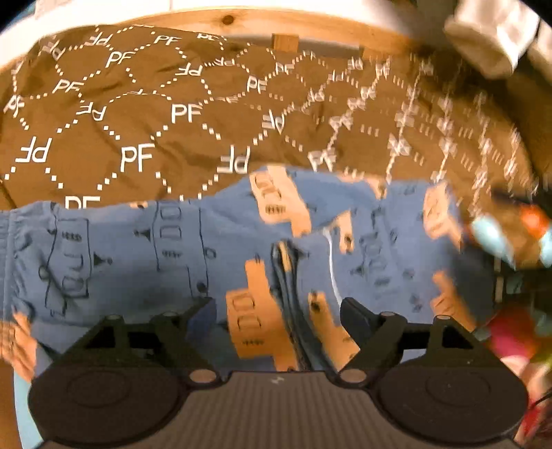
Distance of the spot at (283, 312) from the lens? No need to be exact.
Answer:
19cm
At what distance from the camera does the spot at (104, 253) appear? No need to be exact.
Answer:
14cm
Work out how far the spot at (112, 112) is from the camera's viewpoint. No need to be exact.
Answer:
19cm
